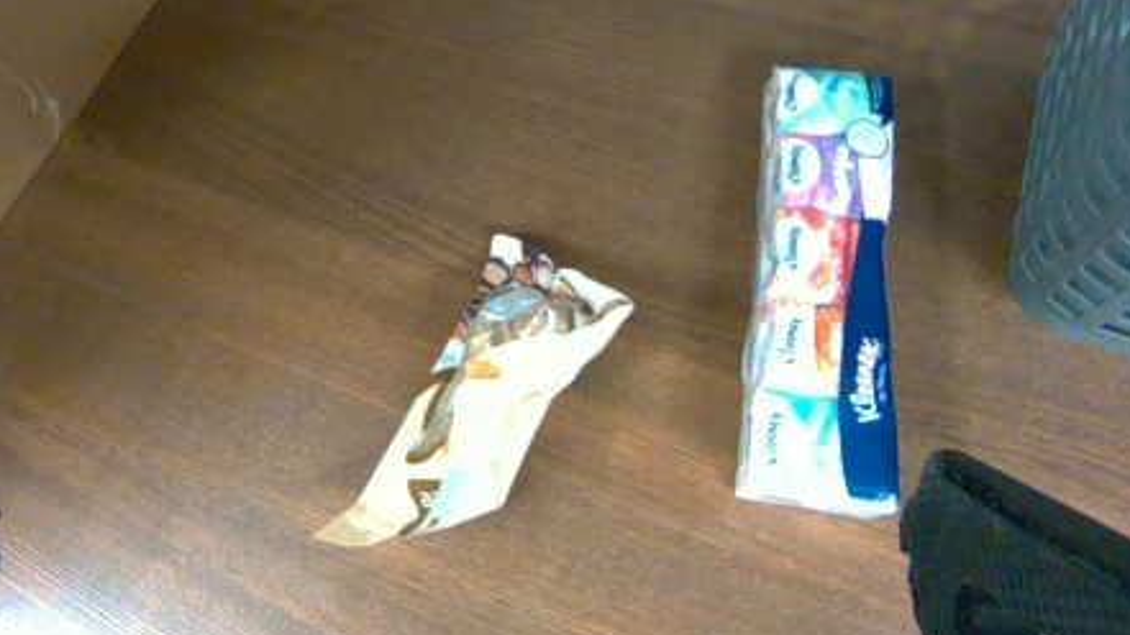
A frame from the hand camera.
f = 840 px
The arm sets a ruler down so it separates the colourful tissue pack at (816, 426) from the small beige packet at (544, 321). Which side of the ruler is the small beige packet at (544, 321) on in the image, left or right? Left
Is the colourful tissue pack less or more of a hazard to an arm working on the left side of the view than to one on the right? Less
